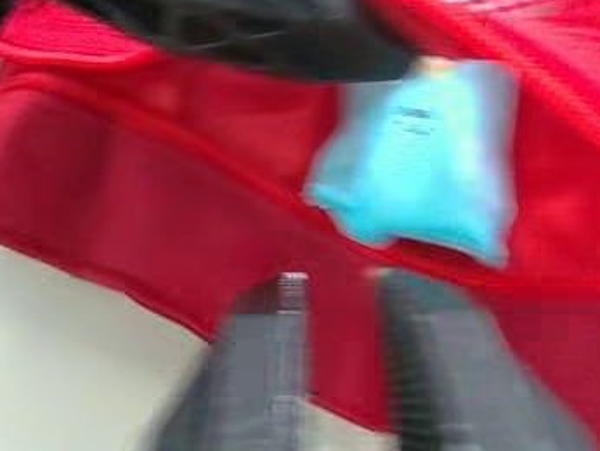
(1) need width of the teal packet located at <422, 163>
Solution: My estimate is 0.036 m.
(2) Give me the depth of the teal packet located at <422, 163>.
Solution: It's 0.123 m away.
